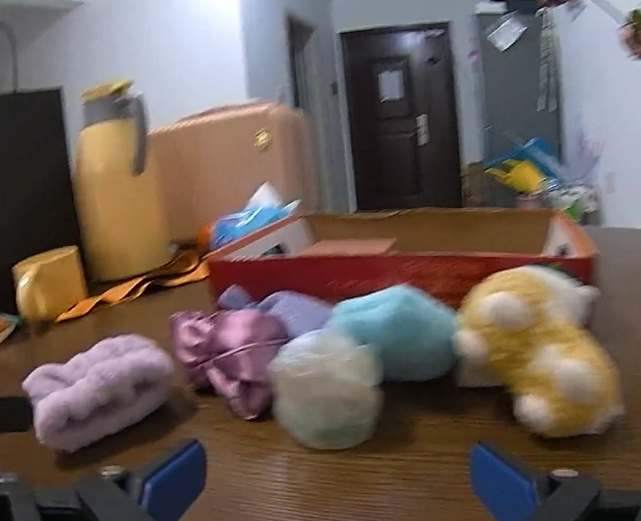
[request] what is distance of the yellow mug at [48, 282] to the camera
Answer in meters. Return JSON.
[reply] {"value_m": 0.540}
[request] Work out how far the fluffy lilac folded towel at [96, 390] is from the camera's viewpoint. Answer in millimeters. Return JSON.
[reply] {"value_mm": 256}
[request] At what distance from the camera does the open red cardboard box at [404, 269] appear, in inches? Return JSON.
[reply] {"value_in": 14.4}
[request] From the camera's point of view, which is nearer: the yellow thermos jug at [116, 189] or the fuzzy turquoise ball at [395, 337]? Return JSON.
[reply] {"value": "fuzzy turquoise ball"}
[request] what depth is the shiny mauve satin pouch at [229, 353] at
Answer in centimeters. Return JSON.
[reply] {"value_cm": 29.3}
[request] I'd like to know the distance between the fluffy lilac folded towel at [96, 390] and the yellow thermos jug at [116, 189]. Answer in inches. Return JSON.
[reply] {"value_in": 19.7}
